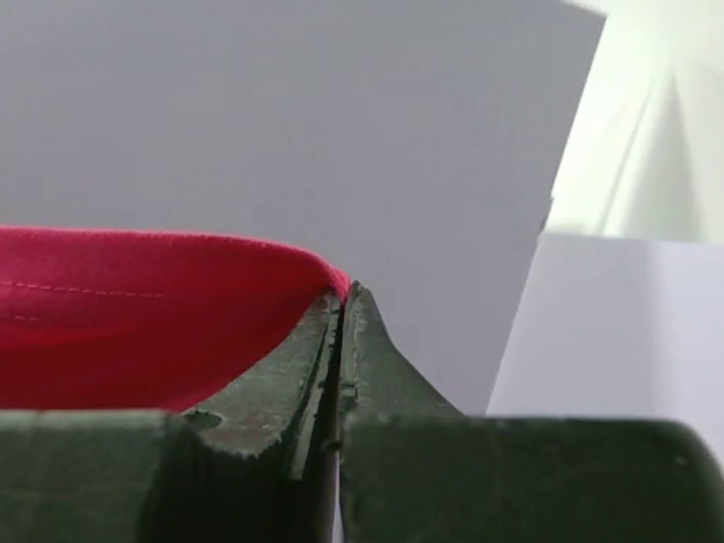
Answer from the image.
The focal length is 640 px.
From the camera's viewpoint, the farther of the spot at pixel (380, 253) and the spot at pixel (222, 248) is the spot at pixel (380, 253).
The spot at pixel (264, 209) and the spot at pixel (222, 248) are 61.5 cm apart.
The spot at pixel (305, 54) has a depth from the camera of 72.7 cm.
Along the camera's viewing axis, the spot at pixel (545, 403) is 75.8 cm out.
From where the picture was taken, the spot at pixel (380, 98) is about 76.1 cm away.
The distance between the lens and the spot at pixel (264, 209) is 76.1 cm.
